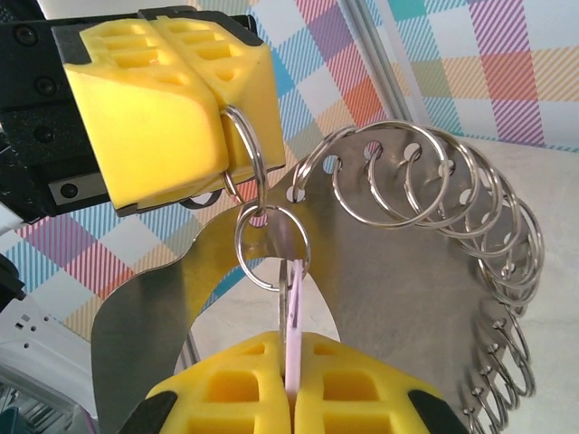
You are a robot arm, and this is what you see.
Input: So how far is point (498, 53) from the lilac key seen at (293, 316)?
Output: 69.0 centimetres
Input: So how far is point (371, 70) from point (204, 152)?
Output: 86.3 centimetres
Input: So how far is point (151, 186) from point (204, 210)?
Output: 71.0 centimetres
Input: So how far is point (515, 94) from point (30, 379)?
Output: 82.6 centimetres
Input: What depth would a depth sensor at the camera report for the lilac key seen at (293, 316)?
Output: 7.0 centimetres
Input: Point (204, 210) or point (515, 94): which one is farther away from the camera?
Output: Point (204, 210)
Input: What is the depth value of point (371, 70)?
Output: 83.7 centimetres
